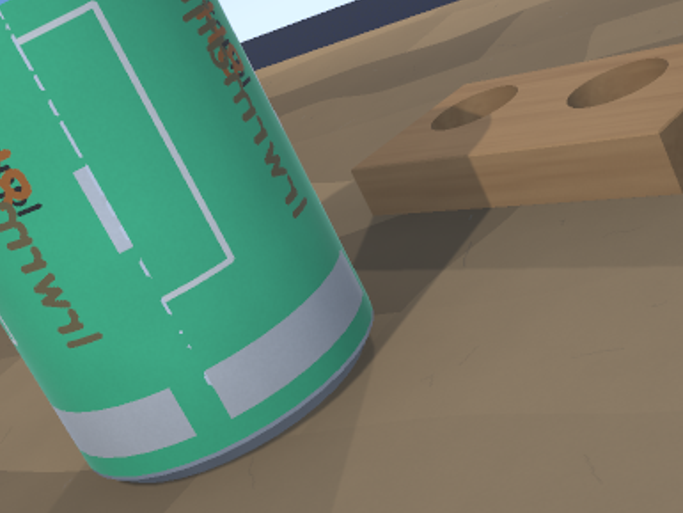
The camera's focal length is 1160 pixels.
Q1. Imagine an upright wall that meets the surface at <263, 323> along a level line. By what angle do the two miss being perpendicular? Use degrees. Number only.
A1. 90

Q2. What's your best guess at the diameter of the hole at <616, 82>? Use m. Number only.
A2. 0.028

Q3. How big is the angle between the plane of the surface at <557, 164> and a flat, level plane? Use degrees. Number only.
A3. 90

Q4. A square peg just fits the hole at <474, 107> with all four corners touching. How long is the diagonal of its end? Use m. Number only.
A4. 0.028

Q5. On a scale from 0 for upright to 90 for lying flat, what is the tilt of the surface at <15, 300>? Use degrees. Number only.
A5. 1

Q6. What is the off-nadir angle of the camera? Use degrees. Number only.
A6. 72

